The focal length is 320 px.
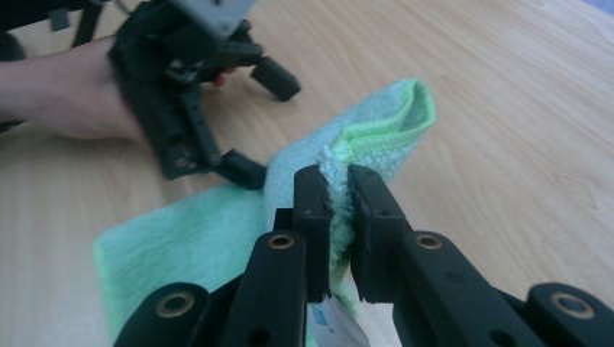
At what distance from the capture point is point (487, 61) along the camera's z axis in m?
0.301

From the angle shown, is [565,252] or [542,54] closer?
[565,252]

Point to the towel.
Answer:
(362, 145)

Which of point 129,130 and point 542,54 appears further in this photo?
point 542,54

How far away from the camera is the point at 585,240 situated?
8.02 inches

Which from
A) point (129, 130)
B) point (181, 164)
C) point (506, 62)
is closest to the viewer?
point (181, 164)

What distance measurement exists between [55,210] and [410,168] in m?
0.273

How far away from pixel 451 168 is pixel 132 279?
0.235 m

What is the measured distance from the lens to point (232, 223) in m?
0.219

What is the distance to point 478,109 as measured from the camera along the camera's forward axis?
26.9 cm

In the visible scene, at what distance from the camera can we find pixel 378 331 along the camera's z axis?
0.596ft

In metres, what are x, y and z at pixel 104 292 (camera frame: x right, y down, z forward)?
(-0.126, 0.074, 0.195)

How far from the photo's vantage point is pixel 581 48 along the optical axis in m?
0.304

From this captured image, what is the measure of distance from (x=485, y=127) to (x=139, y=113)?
257mm

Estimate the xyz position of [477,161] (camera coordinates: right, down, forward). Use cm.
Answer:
(13.2, -1.0, 24.0)

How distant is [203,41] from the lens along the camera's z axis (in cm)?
16.8

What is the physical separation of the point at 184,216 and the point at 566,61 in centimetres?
36.8

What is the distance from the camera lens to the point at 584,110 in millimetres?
263
